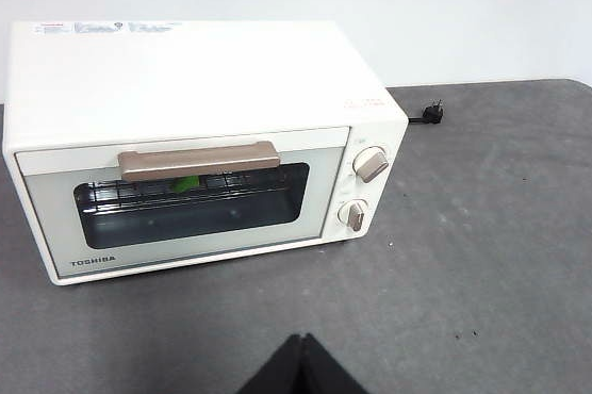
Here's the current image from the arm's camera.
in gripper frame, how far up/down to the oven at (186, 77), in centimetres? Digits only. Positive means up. 6.6
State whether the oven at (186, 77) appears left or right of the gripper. left
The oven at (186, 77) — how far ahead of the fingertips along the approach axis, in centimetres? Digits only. 39.3
